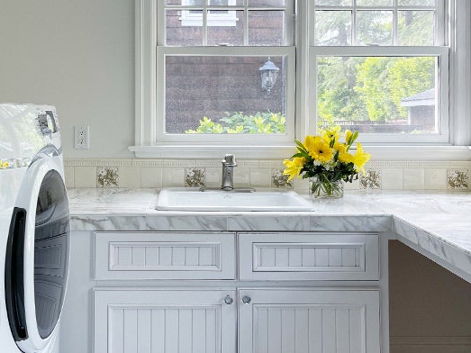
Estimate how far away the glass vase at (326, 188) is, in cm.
234.8
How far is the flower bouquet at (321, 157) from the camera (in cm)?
231.4
